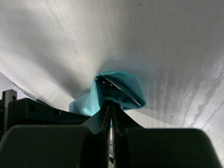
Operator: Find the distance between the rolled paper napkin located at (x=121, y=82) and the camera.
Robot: 11 cm
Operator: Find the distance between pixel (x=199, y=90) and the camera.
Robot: 8 cm
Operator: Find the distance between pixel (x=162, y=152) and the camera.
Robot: 3 cm
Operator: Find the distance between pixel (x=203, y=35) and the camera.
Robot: 5 cm
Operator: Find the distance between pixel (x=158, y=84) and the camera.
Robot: 9 cm
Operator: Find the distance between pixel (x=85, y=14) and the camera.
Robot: 8 cm
